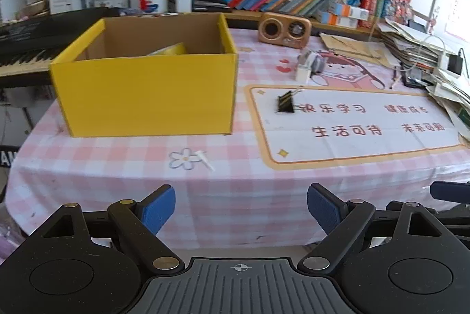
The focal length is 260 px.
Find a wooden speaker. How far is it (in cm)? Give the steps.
Position in the image: (284, 30)
Edge pixels: (257, 26), (310, 34)
Apparent size = √((310 - 257)² + (34 - 26)²) = 54 px
Physical size ≈ 14.0 cm
Depth = focal length · physical size / apparent size = 260 · 14.0 / 54 = 67.4 cm
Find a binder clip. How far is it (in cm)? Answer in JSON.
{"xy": [286, 103], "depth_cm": 41.5}
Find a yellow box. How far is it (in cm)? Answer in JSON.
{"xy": [145, 91], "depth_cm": 29.3}
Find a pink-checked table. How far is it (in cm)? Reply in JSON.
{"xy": [104, 181], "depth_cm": 27.9}
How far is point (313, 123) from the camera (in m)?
0.397
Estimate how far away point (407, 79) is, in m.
0.583
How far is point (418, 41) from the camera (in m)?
0.645
